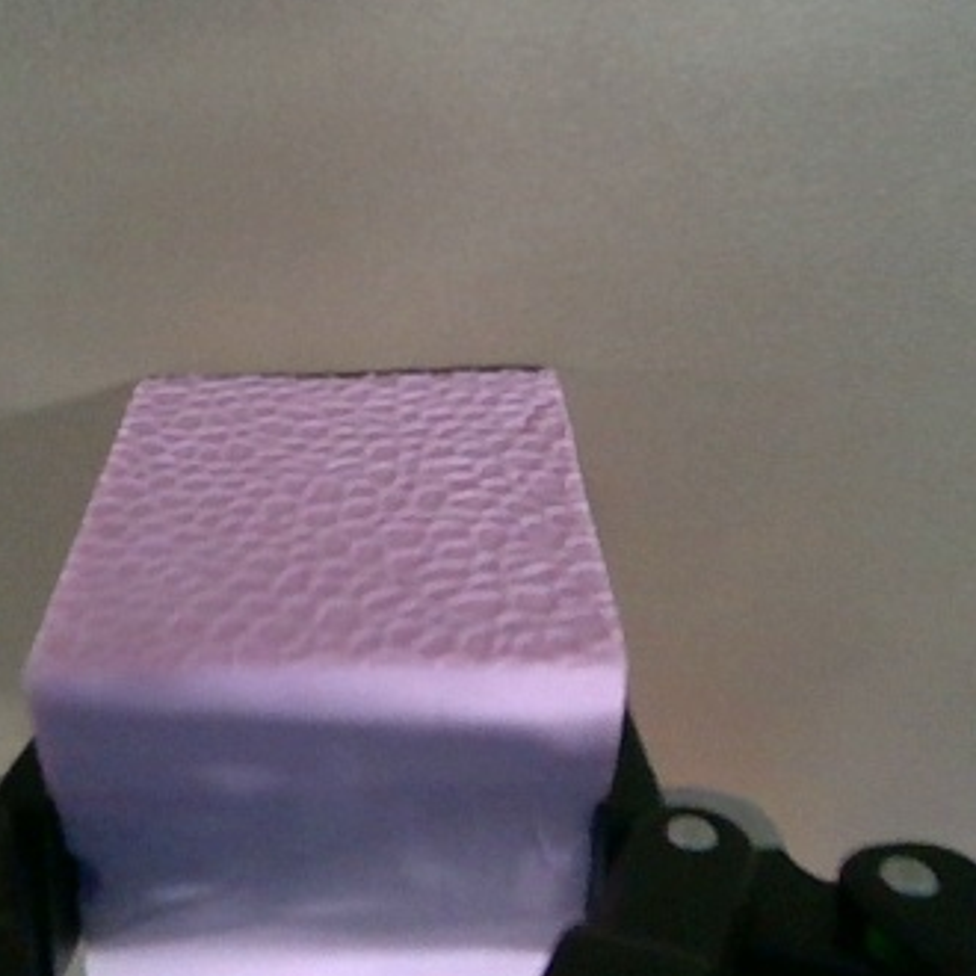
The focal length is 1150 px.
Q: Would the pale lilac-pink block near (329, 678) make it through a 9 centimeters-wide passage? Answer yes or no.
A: yes
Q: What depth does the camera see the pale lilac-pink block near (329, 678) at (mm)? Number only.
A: 114
